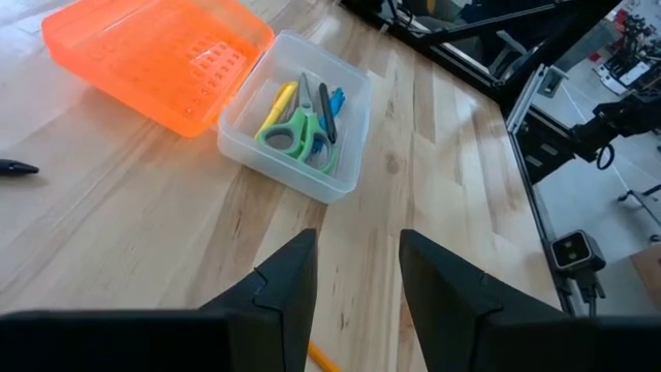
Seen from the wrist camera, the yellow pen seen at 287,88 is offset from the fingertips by 6.2cm left.
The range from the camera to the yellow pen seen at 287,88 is 37.8cm.
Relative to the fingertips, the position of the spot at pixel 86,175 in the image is higher.
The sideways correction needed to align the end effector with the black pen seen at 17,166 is 21.0cm left.
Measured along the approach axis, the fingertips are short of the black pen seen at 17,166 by 10.4cm.
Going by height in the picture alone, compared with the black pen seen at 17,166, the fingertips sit lower.
